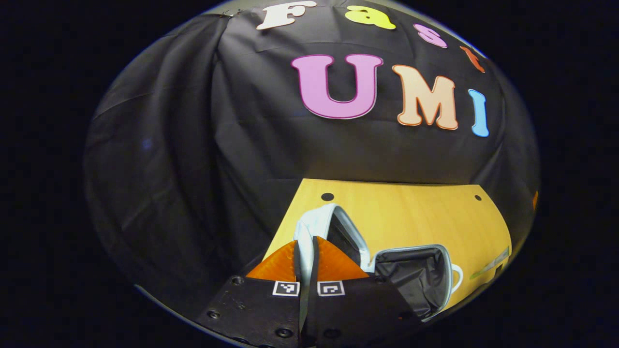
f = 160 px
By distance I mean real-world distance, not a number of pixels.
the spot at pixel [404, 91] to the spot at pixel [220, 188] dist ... 92.3 centimetres
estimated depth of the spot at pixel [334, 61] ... 39.6 centimetres
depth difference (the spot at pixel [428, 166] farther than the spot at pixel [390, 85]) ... 16.2 centimetres
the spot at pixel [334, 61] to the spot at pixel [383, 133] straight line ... 36.4 centimetres
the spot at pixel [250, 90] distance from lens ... 52.2 centimetres
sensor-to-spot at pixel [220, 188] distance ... 66.8 centimetres
